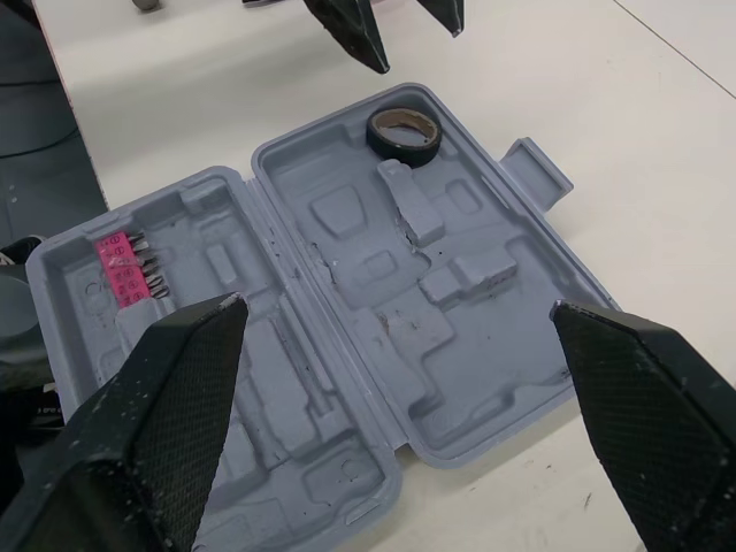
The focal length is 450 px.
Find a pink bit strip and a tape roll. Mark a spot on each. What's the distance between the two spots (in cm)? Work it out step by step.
Pink bit strip: at (121, 263), depth ≈ 23.1 cm
Tape roll: at (403, 148), depth ≈ 25.3 cm
Offset across the image ≈ 16.2 cm
Depth offset = 25.3 − 23.1 = 2.2 cm
Distance = √(offset across the image² + depth offset²) = √(16.2² + 2.2²) = 16.3 cm
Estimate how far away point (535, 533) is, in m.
0.192
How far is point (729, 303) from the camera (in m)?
0.234
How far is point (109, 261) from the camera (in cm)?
23.3
